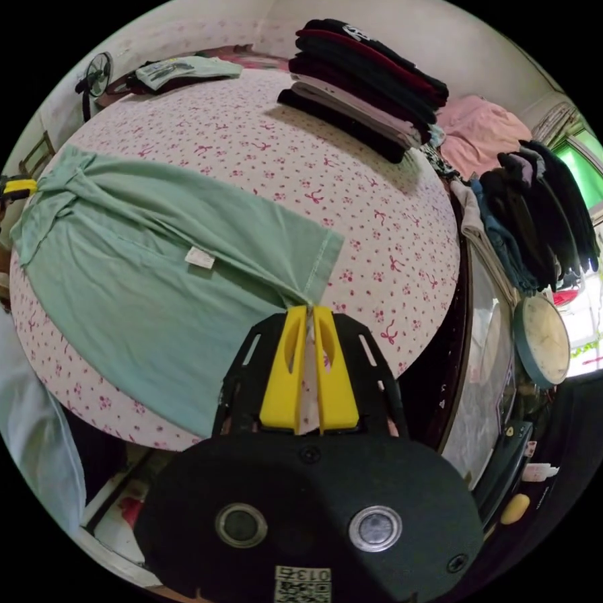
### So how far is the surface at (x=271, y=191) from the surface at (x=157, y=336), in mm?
Straight line: 222 mm.

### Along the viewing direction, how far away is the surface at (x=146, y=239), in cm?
I'd estimate 16.7 cm.

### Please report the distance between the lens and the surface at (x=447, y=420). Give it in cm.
20.6 cm from the camera.

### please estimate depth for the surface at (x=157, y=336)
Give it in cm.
I'd say 14.7 cm.

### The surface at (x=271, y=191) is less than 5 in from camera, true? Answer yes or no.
No

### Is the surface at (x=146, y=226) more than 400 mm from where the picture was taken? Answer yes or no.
No

